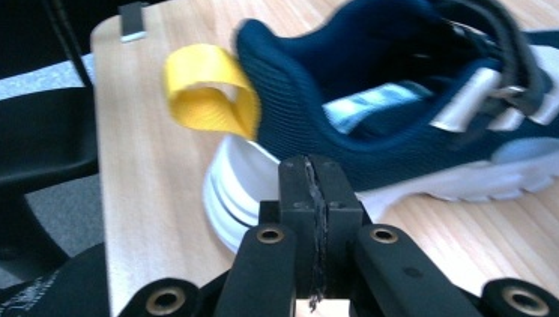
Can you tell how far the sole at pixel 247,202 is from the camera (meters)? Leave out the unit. 0.135
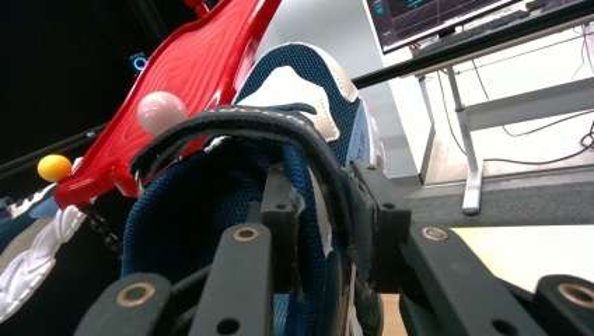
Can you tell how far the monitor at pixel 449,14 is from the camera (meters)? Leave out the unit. 1.389
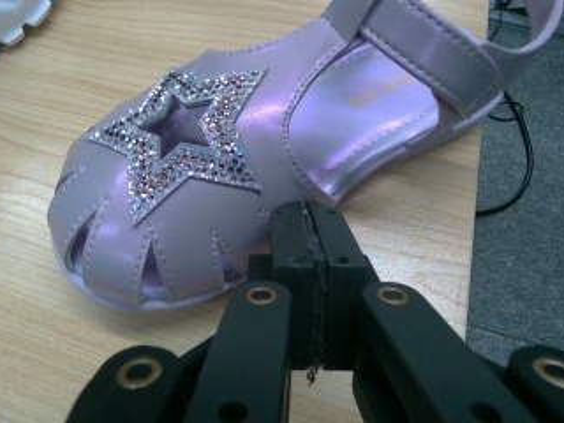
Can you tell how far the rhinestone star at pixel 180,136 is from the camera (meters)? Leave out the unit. 0.101
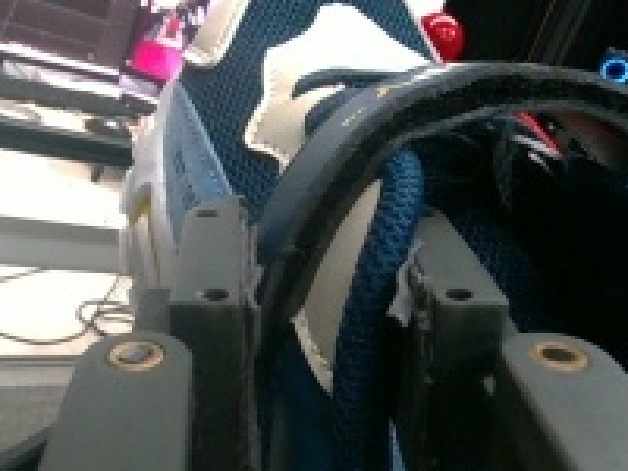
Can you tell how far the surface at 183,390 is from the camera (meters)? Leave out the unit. 0.069
